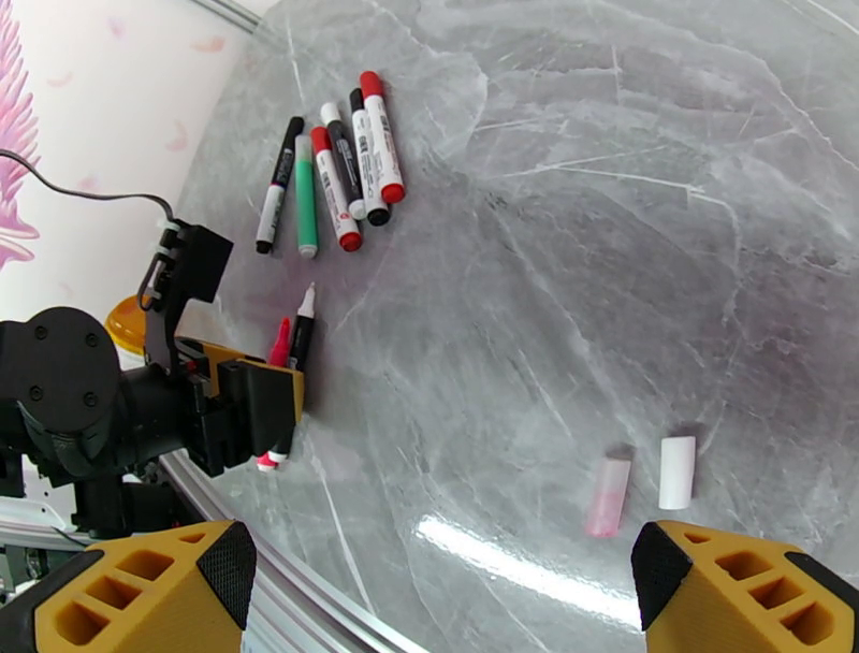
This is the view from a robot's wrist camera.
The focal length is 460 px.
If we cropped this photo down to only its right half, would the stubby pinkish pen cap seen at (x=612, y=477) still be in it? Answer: Yes.
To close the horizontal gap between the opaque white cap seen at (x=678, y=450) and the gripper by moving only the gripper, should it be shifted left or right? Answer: Right.
